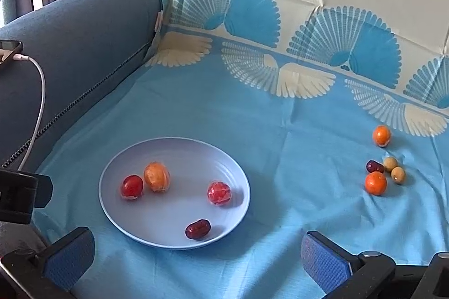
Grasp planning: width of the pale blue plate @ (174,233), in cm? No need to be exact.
Roughly 20 centimetres.
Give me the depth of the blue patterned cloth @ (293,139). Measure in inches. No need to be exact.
Somewhere near 23 inches.
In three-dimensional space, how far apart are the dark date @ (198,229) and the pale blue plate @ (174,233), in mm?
About 31 millimetres apart.
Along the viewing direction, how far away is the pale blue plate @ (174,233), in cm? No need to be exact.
Estimated at 41 centimetres.
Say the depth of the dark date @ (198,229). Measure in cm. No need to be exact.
40 centimetres from the camera.
